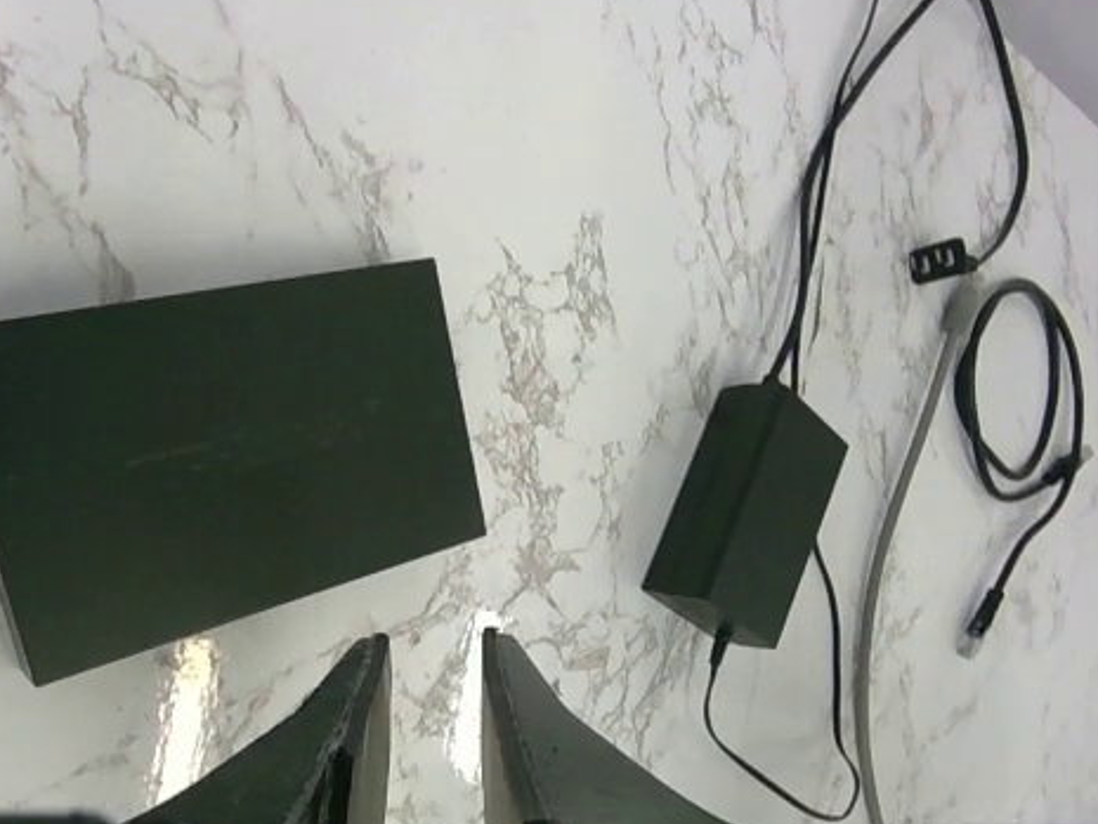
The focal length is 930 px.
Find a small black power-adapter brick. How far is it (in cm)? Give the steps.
Pixel: (744, 522)
Opposite edges: (704, 628), (793, 394)
Size in pixels = sqrt((793 - 704)^2 + (628 - 394)^2) = 250 px
Actual size: about 11.0 cm
Distance from the camera = focal length * actual size / size in pixels = 930 * 11.0 / 250 = 40.9 cm
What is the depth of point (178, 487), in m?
0.273
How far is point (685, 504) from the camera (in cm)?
41.5
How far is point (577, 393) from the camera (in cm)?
38.7
